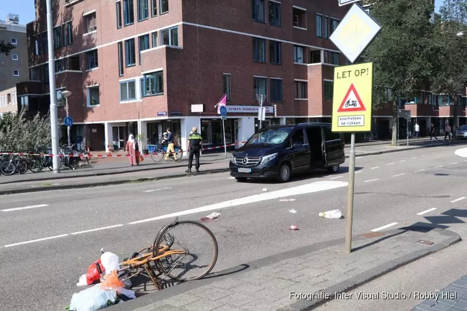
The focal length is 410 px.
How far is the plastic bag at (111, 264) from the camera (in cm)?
435.9
